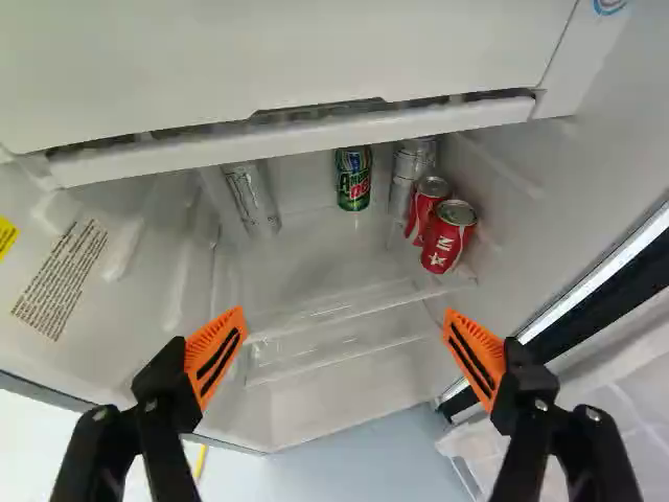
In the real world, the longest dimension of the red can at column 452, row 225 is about 4 inches.
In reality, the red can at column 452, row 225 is 2 inches wide.
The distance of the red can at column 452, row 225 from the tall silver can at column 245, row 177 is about 11 inches.
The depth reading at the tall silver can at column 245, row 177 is 14 inches.
